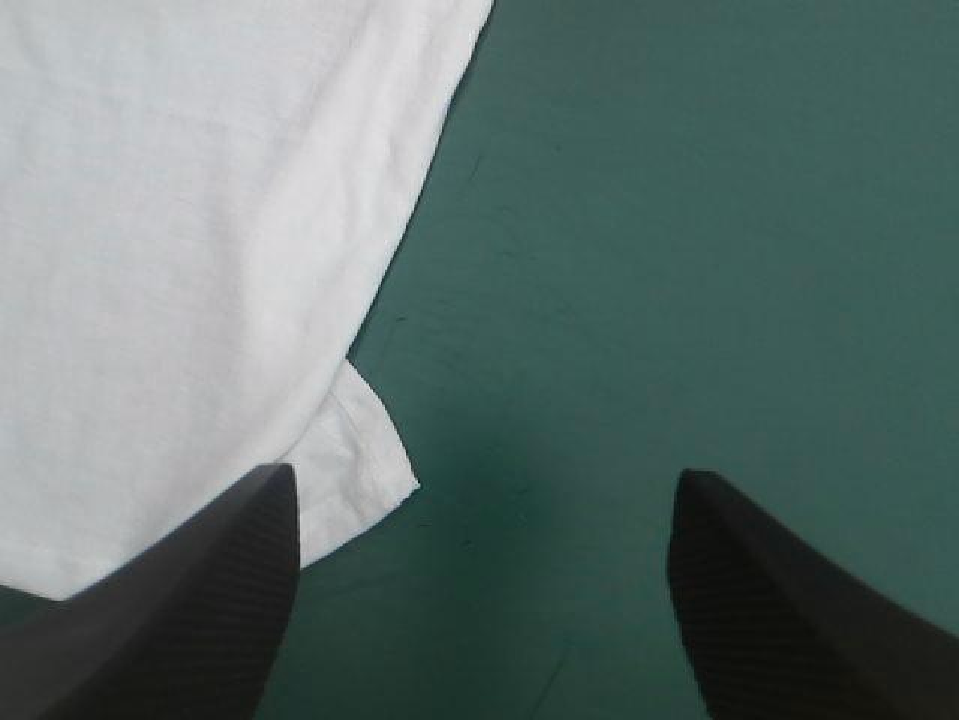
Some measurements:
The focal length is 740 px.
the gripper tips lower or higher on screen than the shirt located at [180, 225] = Lower
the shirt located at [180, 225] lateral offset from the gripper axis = Left 132 millimeters
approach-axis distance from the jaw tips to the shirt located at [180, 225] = 216 millimeters
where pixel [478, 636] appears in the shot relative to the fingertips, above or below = Below
